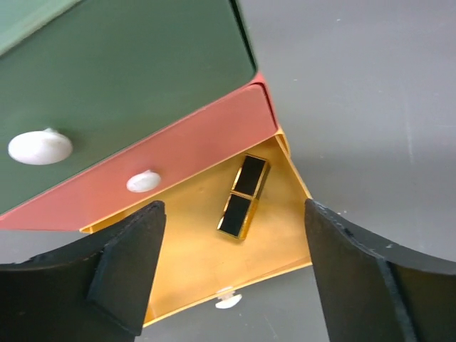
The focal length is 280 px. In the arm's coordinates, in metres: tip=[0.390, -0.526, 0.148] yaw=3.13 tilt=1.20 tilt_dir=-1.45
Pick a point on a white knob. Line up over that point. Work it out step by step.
White knob: pixel (40, 147)
Spot straight below the gripper: (276, 229)
Offset right in the image ~ -0.053 m
Offset up in the image ~ 0.014 m
Image right, in the arm's axes = (cos(yaw), sin(yaw)) = (cos(3.13), sin(3.13)) = (-1.000, 0.012)
Image up, in the arm's axes = (-sin(yaw), cos(yaw)) = (-0.012, -1.000)
Move = offset right * image right + offset up * image up = -0.053 * (-1.000, 0.012) + 0.014 * (-0.012, -1.000) = (0.053, -0.015) m
Goal = tip + move = (0.390, -0.526) + (0.053, -0.015) = (0.443, -0.541) m
Length of the move = sqrt(0.053**2 + (-0.015)**2) = 0.055 m
Lined up before the move (within 0.02 m)? 0.055 >= 0.02, so no
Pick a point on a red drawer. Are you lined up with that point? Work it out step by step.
Red drawer: pixel (200, 142)
Spot straight below the gripper: (276, 229)
Offset right in the image ~ -0.019 m
Offset up in the image ~ 0.039 m
Image right, in the arm's axes = (cos(yaw), sin(yaw)) = (cos(3.13), sin(3.13)) = (-1.000, 0.012)
Image up, in the arm's axes = (-sin(yaw), cos(yaw)) = (-0.012, -1.000)
Move = offset right * image right + offset up * image up = -0.019 * (-1.000, 0.012) + 0.039 * (-0.012, -1.000) = (0.019, -0.039) m
Goal = tip + move = (0.390, -0.526) + (0.019, -0.039) = (0.409, -0.565) m
Length of the move = sqrt(0.019**2 + (-0.039)**2) = 0.043 m
Lined up (within 0.02 m)? 0.043 >= 0.02, so no
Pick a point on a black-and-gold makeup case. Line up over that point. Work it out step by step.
Black-and-gold makeup case: pixel (241, 196)
Spot straight below the gripper: (276, 229)
Offset right in the image ~ -0.024 m
Offset up in the image ~ 0.027 m
Image right, in the arm's axes = (cos(yaw), sin(yaw)) = (cos(3.13), sin(3.13)) = (-1.000, 0.012)
Image up, in the arm's axes = (-sin(yaw), cos(yaw)) = (-0.012, -1.000)
Move = offset right * image right + offset up * image up = -0.024 * (-1.000, 0.012) + 0.027 * (-0.012, -1.000) = (0.024, -0.027) m
Goal = tip + move = (0.390, -0.526) + (0.024, -0.027) = (0.414, -0.553) m
Length of the move = sqrt(0.024**2 + (-0.027)**2) = 0.036 m
Lined up before the move (within 0.02 m)? 0.036 >= 0.02, so no
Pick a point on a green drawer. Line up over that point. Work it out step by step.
Green drawer: pixel (127, 78)
Spot straight below the gripper: (276, 229)
Offset right in the image ~ -0.014 m
Offset up in the image ~ 0.035 m
Image right, in the arm's axes = (cos(yaw), sin(yaw)) = (cos(3.13), sin(3.13)) = (-1.000, 0.012)
Image up, in the arm's axes = (-sin(yaw), cos(yaw)) = (-0.012, -1.000)
Move = offset right * image right + offset up * image up = -0.014 * (-1.000, 0.012) + 0.035 * (-0.012, -1.000) = (0.014, -0.035) m
Goal = tip + move = (0.390, -0.526) + (0.014, -0.035) = (0.404, -0.561) m
Length of the move = sqrt(0.014**2 + (-0.035)**2) = 0.038 m
Lined up before the move (within 0.02 m)? 0.038 >= 0.02, so no
